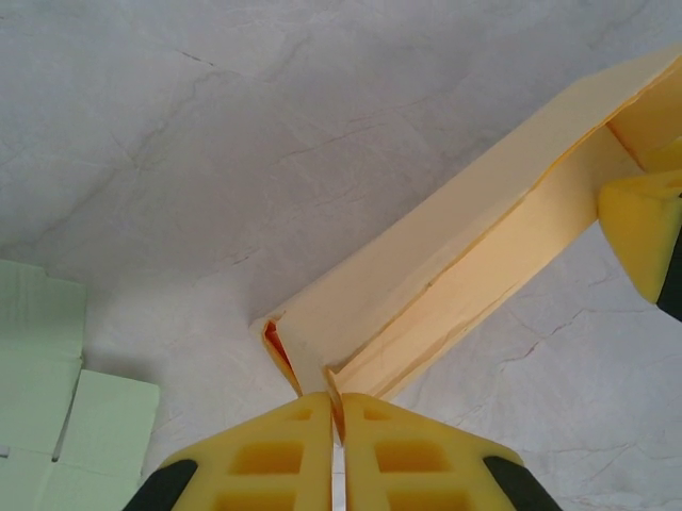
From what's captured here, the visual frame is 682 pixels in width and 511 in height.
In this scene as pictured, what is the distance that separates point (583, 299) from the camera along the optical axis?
0.852 feet

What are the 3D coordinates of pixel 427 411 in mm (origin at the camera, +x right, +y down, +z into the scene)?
(50, 84, 226)

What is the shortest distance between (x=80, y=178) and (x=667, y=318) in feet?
1.180

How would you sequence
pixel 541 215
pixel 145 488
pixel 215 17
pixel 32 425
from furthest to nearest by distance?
pixel 215 17 > pixel 32 425 > pixel 541 215 > pixel 145 488

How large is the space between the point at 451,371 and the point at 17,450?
8.33 inches

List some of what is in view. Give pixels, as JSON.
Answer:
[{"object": "box", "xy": [448, 281]}]

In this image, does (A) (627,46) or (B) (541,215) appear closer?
(B) (541,215)

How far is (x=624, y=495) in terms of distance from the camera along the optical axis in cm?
24.5

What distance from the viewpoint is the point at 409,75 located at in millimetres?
256

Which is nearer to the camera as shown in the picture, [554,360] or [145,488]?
[145,488]

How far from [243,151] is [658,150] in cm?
18.3

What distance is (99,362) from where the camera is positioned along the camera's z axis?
0.195 meters

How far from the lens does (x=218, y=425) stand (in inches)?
7.97

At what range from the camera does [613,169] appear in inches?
5.90

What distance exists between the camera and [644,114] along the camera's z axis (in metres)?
0.138

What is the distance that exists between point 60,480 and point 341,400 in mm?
174

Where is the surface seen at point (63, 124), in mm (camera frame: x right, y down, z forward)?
(-136, -66, 207)

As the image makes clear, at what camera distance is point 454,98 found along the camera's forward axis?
0.854ft
